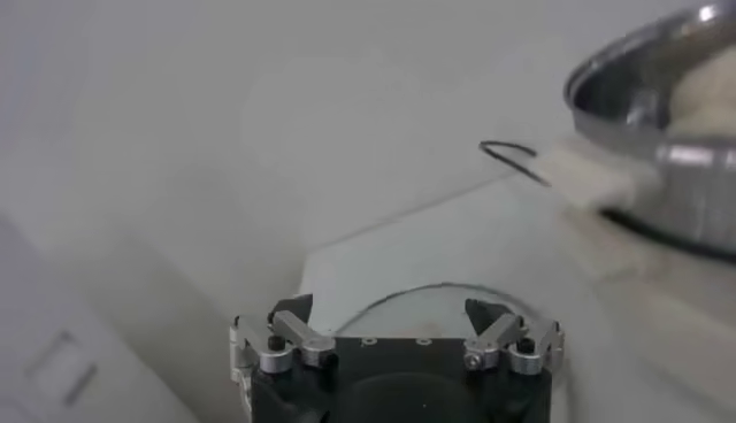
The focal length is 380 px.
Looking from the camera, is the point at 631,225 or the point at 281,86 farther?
the point at 281,86

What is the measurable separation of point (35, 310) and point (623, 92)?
0.69m

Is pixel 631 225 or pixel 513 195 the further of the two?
pixel 513 195

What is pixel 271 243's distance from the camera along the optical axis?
680 mm

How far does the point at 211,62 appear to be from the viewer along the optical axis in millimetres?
547

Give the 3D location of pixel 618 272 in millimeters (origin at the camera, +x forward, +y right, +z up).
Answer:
(245, 162, -39)

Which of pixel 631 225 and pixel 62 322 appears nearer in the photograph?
pixel 631 225

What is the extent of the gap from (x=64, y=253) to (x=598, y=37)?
0.95m

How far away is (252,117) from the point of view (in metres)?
0.59

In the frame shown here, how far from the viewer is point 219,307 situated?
0.73 m

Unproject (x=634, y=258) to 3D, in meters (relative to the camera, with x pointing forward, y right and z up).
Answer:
(0.240, 0.169, -0.029)

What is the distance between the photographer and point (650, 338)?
0.951 ft

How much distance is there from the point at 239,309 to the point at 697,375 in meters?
0.68

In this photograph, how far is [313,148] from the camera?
61.3cm

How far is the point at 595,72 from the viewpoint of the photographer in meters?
0.31

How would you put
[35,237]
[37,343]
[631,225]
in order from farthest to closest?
[35,237]
[37,343]
[631,225]

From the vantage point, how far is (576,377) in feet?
1.05

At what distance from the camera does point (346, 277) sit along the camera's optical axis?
1.884 feet

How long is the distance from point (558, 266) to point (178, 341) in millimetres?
715

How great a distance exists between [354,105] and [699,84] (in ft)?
1.35

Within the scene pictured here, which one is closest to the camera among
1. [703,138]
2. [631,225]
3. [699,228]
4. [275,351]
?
[275,351]

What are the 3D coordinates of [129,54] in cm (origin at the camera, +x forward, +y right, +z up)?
(53.4, -34.3, 22.6)

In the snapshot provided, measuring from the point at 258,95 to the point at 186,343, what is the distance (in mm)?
522
